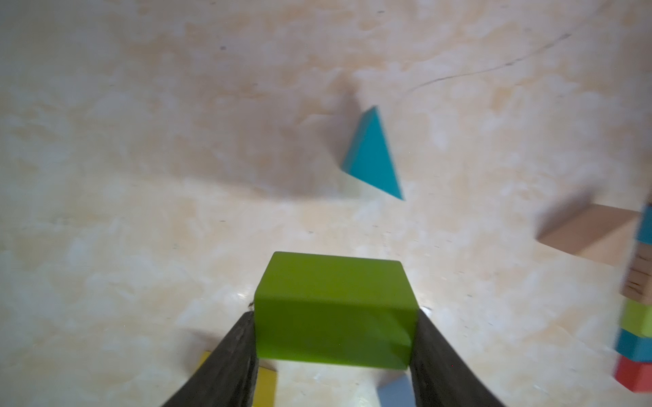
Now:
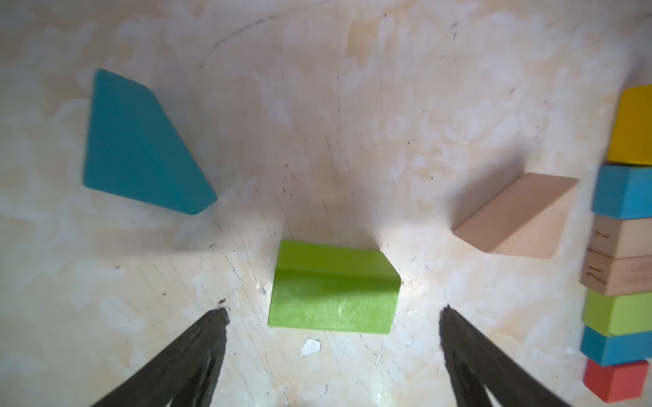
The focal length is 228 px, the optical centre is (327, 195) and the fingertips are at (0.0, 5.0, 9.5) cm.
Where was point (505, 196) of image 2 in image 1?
[579, 219]
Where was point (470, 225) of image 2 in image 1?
[554, 236]
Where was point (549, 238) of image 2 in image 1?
[617, 251]
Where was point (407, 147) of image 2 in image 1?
[516, 174]
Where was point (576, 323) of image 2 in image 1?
[613, 326]
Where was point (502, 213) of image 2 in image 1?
[581, 230]
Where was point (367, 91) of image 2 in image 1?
[498, 132]
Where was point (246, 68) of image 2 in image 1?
[424, 107]
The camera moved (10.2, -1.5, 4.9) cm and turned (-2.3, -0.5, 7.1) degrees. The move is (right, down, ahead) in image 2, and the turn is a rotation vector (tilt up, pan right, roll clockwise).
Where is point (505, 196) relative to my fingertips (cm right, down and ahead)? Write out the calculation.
Same point in image 1: (579, 219)
Lens distortion: small
With the camera's turn undone = (579, 219) rotated by (2.3, 0.5, -7.1) degrees = (584, 178)
Parallax in x = 584 - 505 = 79 px
Pixels from centre = 584 - 327 = 257 px
Depth = (focal length * move right - pixels from centre * move ahead) / parallax = (228 * 10.2 - 257 * 4.9) / 79 = (2325.6 - 1259.3) / 79 = 1066.3 / 79 = 13.5 cm
Right of the camera = (x - centre x) * depth / focal length = (505 - 327) * 13.5 / 228 = 10.5 cm
Down from the camera = (y - centre y) * depth / focal length = (196 - 195) * 13.5 / 228 = 0.1 cm
Offset = (right, down, depth) - fingertips = (10.5, 0.1, 13.5) - (0.0, 5.0, 9.5) = (10.5, -4.9, 4.0) cm
Is that point where the fingertips would close? no
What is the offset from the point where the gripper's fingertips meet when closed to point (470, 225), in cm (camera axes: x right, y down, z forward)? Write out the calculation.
Same point in image 1: (554, 236)
Lens distortion: small
With the camera's turn undone = (554, 236) rotated by (2.3, 0.5, -7.1) degrees = (560, 198)
Parallax in x = 560 - 470 = 90 px
Pixels from centre = 560 - 327 = 233 px
Depth = (focal length * move right - pixels from centre * move ahead) / parallax = (228 * 10.2 - 233 * 4.9) / 90 = (2325.6 - 1141.7) / 90 = 1183.9 / 90 = 13.2 cm
Right of the camera = (x - centre x) * depth / focal length = (470 - 327) * 13.2 / 228 = 8.3 cm
Down from the camera = (y - centre y) * depth / focal length = (225 - 195) * 13.2 / 228 = 1.7 cm
Offset = (right, down, depth) - fingertips = (8.3, 1.7, 13.2) - (0.0, 5.0, 9.5) = (8.3, -3.3, 3.7) cm
Is that point where the fingertips would close? no
